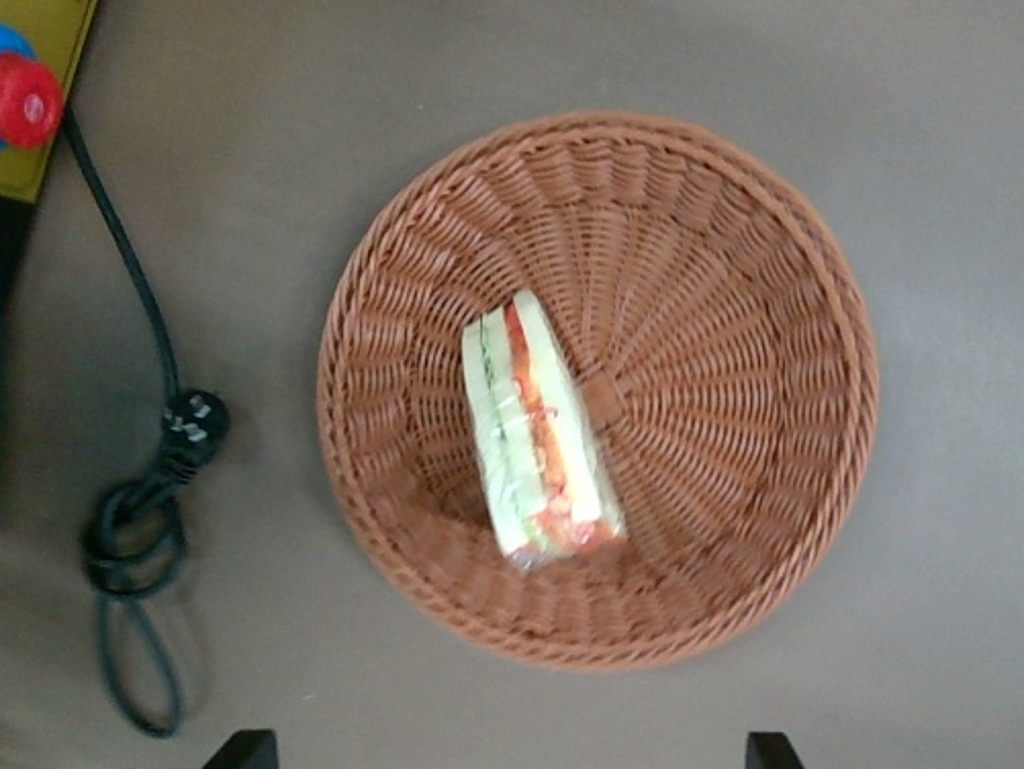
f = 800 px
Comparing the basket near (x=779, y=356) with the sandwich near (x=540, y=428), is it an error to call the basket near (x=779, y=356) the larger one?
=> no
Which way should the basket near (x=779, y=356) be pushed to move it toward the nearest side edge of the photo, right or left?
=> right
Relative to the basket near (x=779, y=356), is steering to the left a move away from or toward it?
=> away from
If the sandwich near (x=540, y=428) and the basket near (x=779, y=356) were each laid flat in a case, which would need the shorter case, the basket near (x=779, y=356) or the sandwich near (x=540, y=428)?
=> the sandwich
